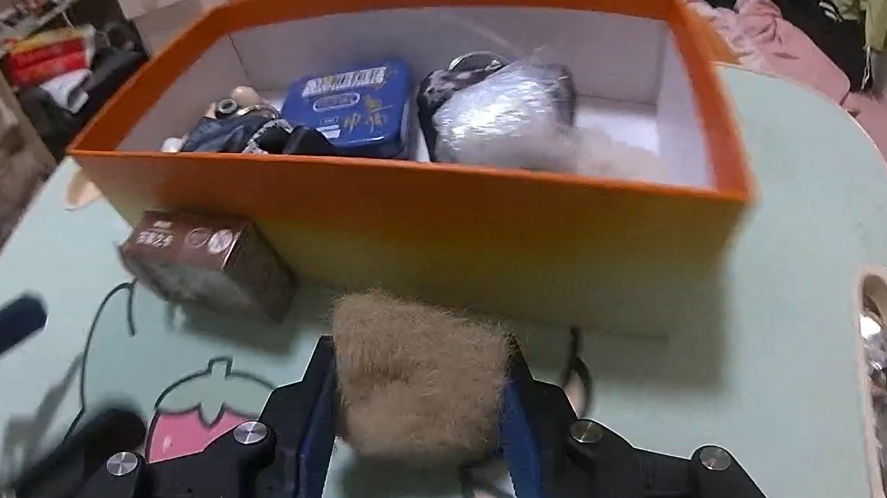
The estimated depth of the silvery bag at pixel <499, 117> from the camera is 5 inches.
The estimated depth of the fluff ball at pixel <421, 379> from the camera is 4 inches.
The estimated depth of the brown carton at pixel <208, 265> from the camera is 5 inches.
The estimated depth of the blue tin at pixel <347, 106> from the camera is 8 inches.
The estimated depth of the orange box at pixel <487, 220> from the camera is 4 inches.
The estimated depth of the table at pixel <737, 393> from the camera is 4 inches.
